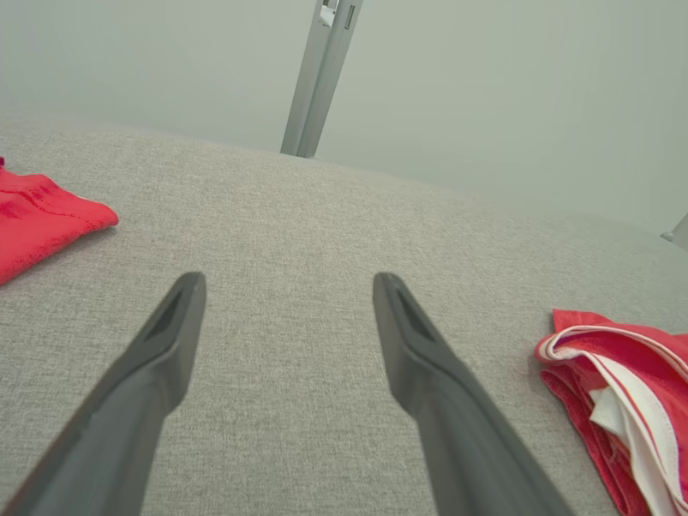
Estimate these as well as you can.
Is the spot at pixel (300, 381) more remote from the camera than the spot at pixel (172, 131)? Reply YES or NO. Answer: NO
Determine whether the spot at pixel (550, 385) is located at a distance greater than 20 inches from the camera. Reply YES or NO. Answer: NO
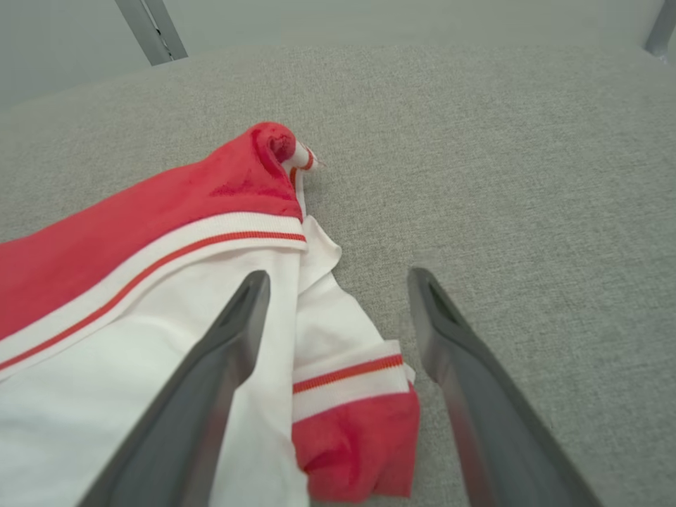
Is the spot at pixel (601, 458) more remote from the camera than the spot at pixel (60, 146)? Reply YES or NO. Answer: NO
Determine whether the spot at pixel (342, 405) is located at a distance greater than 3 inches from the camera. Reply YES or NO. Answer: YES
